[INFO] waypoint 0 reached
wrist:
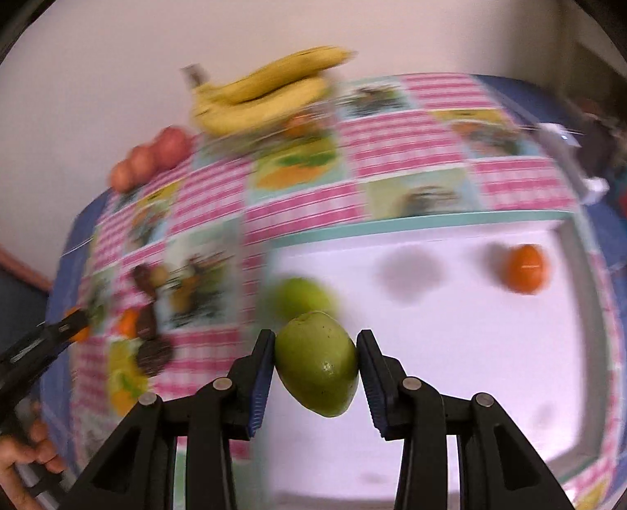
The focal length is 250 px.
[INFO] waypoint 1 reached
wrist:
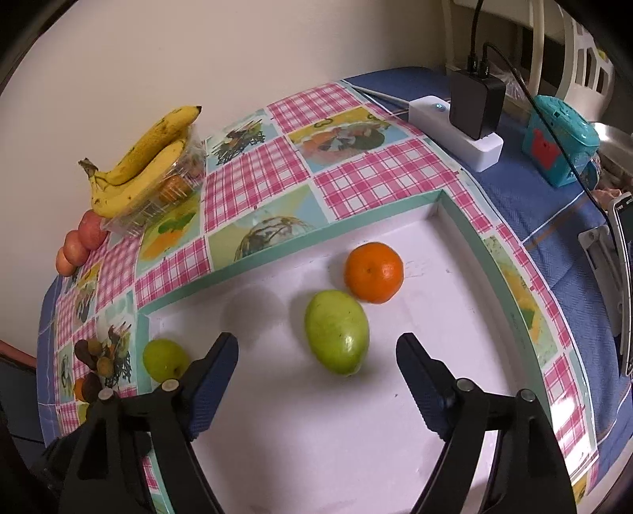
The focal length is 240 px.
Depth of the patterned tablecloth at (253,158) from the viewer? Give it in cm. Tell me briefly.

Somewhere near 28.2 cm.

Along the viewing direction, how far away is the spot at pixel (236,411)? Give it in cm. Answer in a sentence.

Its depth is about 15.7 cm.

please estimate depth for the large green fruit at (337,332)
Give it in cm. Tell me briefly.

Close to 13.0 cm.

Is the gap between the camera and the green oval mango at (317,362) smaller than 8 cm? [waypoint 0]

no

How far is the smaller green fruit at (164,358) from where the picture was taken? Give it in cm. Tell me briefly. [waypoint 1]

Somewhere near 15.5 cm.

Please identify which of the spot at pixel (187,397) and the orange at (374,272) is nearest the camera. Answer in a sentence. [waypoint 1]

The nearer one is the spot at pixel (187,397).

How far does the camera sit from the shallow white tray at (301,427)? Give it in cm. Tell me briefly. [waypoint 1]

14.1 cm or so.

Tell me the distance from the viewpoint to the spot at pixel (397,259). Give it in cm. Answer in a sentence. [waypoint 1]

I'd estimate 14.5 cm.

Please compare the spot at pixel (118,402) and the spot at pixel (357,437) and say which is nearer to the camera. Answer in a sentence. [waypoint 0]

The spot at pixel (357,437) is nearer.

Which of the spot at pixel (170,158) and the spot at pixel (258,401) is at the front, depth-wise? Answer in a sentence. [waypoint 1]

The spot at pixel (258,401) is nearer.

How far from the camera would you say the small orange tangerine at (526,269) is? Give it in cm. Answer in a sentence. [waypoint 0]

I'd say 13.9 cm.

